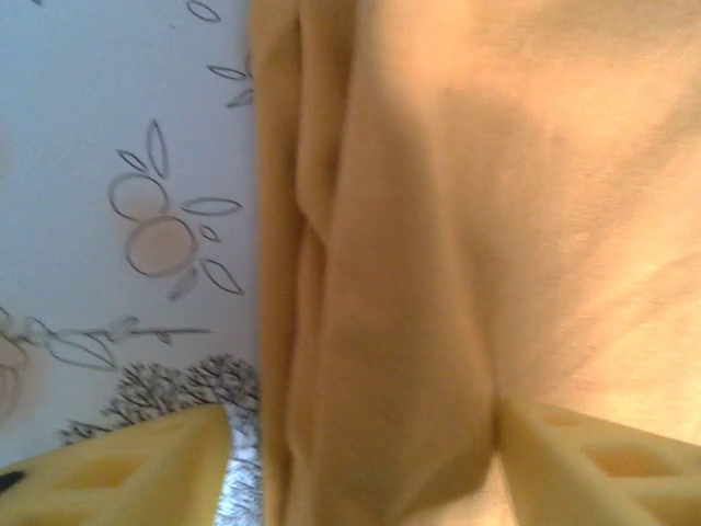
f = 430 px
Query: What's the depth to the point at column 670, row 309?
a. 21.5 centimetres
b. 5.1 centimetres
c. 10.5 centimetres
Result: c
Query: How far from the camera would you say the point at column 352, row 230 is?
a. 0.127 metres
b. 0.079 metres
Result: b
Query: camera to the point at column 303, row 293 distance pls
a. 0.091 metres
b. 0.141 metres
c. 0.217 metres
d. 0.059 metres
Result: a
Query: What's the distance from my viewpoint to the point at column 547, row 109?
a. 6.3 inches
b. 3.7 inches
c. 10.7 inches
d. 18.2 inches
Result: b
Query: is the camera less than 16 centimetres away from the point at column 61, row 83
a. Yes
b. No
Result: a
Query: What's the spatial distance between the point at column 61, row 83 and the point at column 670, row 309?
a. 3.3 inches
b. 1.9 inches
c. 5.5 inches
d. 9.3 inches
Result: c
